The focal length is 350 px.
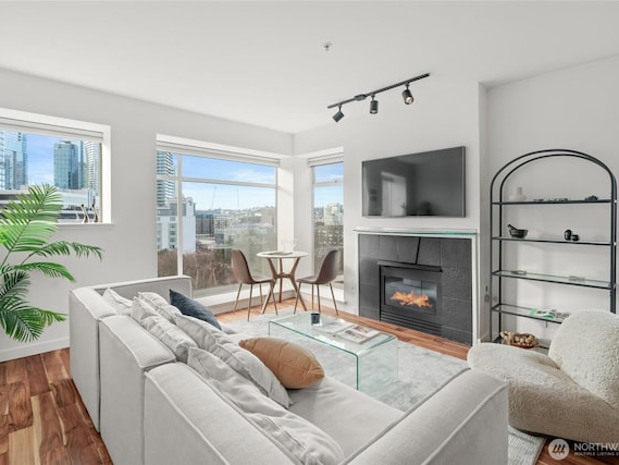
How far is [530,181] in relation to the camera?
131 inches

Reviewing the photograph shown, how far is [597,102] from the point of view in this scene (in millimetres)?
2962

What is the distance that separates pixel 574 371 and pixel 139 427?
2352mm

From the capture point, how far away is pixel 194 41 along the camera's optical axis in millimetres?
2544

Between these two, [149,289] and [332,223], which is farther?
[332,223]

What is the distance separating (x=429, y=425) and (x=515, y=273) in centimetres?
289

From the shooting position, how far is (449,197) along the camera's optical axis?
3.63m

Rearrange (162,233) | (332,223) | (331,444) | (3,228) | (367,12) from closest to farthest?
(331,444), (367,12), (3,228), (162,233), (332,223)

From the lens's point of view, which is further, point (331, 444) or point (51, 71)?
point (51, 71)

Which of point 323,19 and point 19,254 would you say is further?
point 19,254

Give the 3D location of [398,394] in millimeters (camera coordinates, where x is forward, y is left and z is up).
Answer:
(2448, -626, -1141)

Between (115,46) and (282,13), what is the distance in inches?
52.5

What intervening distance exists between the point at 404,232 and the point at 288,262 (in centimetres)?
233

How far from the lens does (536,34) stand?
2543mm

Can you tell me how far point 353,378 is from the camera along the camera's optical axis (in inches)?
104

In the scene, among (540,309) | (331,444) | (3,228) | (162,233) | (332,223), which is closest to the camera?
(331,444)

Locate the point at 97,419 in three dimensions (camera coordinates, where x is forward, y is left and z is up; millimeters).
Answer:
(1908, 1193, -1052)

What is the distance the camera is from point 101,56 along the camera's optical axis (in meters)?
2.72

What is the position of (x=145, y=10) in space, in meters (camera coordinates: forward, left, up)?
(2.15, 1.04, 1.40)

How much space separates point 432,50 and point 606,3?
103cm

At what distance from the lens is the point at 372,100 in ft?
11.2

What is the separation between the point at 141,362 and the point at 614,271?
331cm

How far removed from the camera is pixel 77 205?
144 inches
